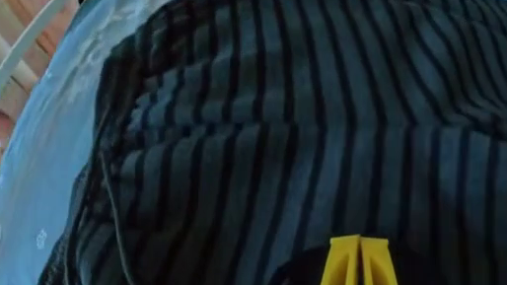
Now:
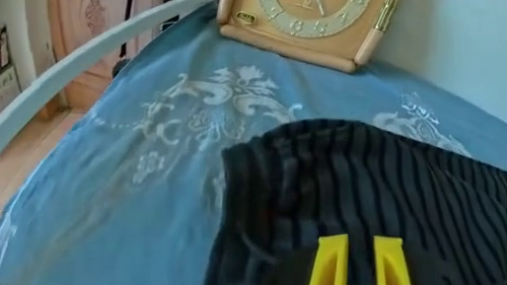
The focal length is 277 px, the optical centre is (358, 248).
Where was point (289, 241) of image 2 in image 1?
[149, 95]
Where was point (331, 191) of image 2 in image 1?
[206, 40]
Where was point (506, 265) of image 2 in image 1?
[458, 80]
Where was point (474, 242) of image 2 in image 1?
[406, 55]
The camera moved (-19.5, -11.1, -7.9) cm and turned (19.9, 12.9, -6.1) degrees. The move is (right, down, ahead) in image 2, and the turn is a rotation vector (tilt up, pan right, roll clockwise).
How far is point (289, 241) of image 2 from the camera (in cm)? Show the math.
Same point in image 1: (149, 95)
Lens distortion: too large to triangulate
Estimated depth: about 30.3 cm
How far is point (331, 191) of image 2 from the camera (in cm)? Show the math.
Same point in image 1: (206, 40)
Lens distortion: too large to triangulate
Estimated depth: about 37.0 cm
